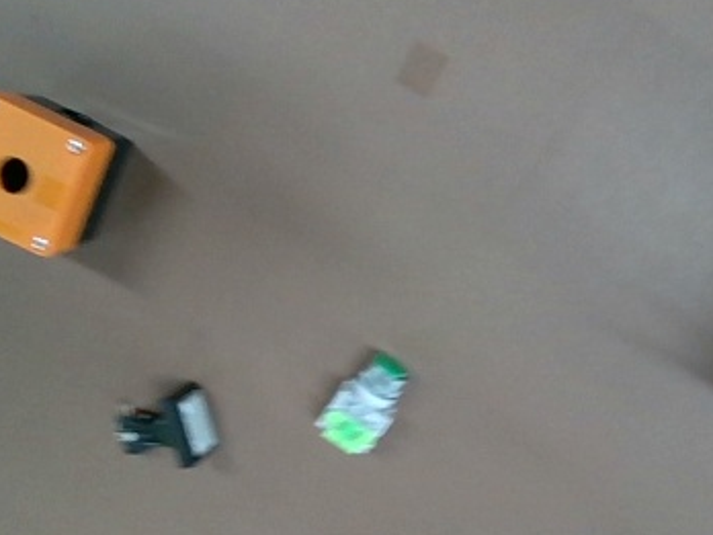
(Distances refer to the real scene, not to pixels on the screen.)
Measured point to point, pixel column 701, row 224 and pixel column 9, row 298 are 469 mm apart.
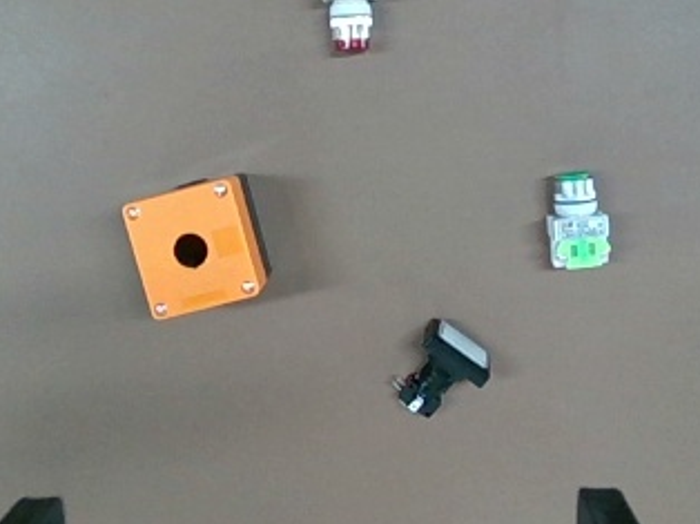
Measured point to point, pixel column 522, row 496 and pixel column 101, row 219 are 360 mm apart.
